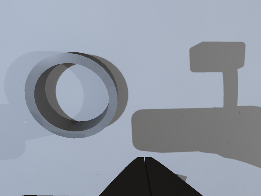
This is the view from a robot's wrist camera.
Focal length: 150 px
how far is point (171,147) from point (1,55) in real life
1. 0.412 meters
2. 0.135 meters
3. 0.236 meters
3.
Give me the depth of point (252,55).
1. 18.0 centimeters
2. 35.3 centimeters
1.
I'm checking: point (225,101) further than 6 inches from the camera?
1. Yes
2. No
1.
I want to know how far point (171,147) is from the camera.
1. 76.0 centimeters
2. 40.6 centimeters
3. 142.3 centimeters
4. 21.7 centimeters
4.
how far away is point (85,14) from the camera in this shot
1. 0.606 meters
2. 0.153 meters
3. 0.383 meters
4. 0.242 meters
2.
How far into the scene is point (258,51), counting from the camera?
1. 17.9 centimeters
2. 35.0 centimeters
1.
